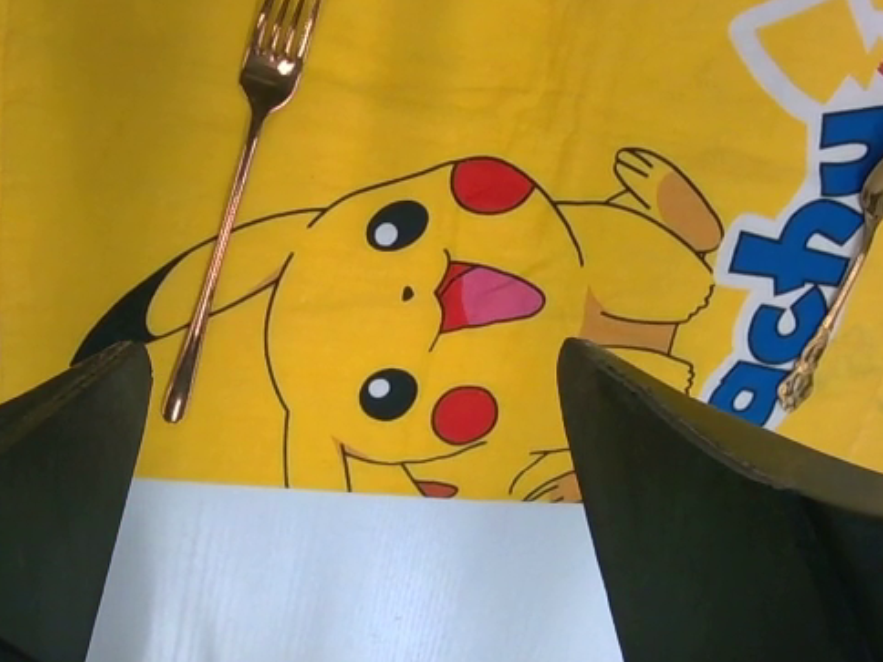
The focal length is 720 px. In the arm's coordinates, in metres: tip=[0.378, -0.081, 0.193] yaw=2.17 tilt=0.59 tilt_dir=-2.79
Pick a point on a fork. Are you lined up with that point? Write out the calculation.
Fork: pixel (278, 46)
Spot straight below the gripper: (291, 196)
Gap right in the picture: about -0.003 m
Gap up in the picture: about 0.064 m
Picture right, in the arm's axes = (cos(yaw), sin(yaw)) = (cos(2.17), sin(2.17)) = (-0.564, 0.826)
Picture up, in the arm's axes = (-sin(yaw), cos(yaw)) = (-0.826, -0.564)
Move = gap right * picture right + gap up * picture up = -0.003 * (-0.564, 0.826) + 0.064 * (-0.826, -0.564) = (-0.051, -0.039) m
New position = tip + move = (0.378, -0.081) + (-0.051, -0.039) = (0.327, -0.120) m
Length of the move = sqrt((-0.051)^2 + (-0.039)^2) = 0.064 m
Lined up (within 0.02 m)? 0.064 >= 0.02, so no
